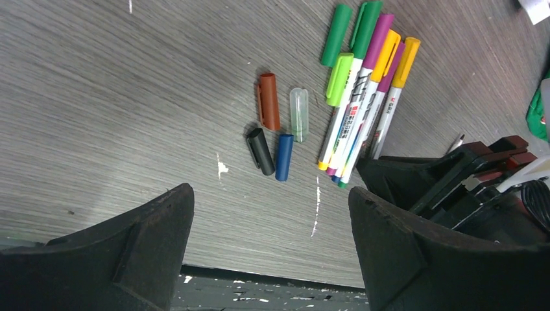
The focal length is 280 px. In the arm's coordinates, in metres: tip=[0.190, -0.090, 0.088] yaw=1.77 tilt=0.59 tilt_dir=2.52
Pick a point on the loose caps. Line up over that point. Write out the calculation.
Loose caps: pixel (270, 103)
Going straight down, the gripper lands at: (226, 137)
Error right in the image ≈ 0.031 m
Error up in the image ≈ 0.025 m
Image right, in the arm's axes = (cos(yaw), sin(yaw)) = (cos(1.77), sin(1.77)) = (-0.198, 0.980)
Image up, in the arm's axes = (-sin(yaw), cos(yaw)) = (-0.980, -0.198)
Move = error right · image right + error up · image up = 0.031 · (-0.198, 0.980) + 0.025 · (-0.980, -0.198) = (-0.031, 0.025) m
Target = tip + move = (0.190, -0.090) + (-0.031, 0.025) = (0.159, -0.065) m
Distance to move = √((-0.031)² + 0.025²) = 0.040 m
Already lined up (within 0.02 m)? 0.040 ≥ 0.02, so no
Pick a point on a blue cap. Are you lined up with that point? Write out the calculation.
Blue cap: pixel (283, 157)
Going straight down, the gripper lands at: (226, 137)
Error right in the image ≈ 0.042 m
Error up in the image ≈ -0.020 m
Image right, in the arm's axes = (cos(yaw), sin(yaw)) = (cos(1.77), sin(1.77)) = (-0.198, 0.980)
Image up, in the arm's axes = (-sin(yaw), cos(yaw)) = (-0.980, -0.198)
Move = error right · image right + error up · image up = 0.042 · (-0.198, 0.980) + (-0.020) · (-0.980, -0.198) = (0.011, 0.045) m
Target = tip + move = (0.190, -0.090) + (0.011, 0.045) = (0.201, -0.045) m
Distance to move = √(0.011² + 0.045²) = 0.046 m
Lined up (within 0.02 m)? 0.046 ≥ 0.02, so no
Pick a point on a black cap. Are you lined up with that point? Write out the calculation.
Black cap: pixel (260, 151)
Going straight down, the gripper lands at: (226, 137)
Error right in the image ≈ 0.023 m
Error up in the image ≈ -0.012 m
Image right, in the arm's axes = (cos(yaw), sin(yaw)) = (cos(1.77), sin(1.77)) = (-0.198, 0.980)
Image up, in the arm's axes = (-sin(yaw), cos(yaw)) = (-0.980, -0.198)
Move = error right · image right + error up · image up = 0.023 · (-0.198, 0.980) + (-0.012) · (-0.980, -0.198) = (0.007, 0.025) m
Target = tip + move = (0.190, -0.090) + (0.007, 0.025) = (0.197, -0.065) m
Distance to move = √(0.007² + 0.025²) = 0.026 m
Lined up (within 0.02 m)? 0.026 ≥ 0.02, so no
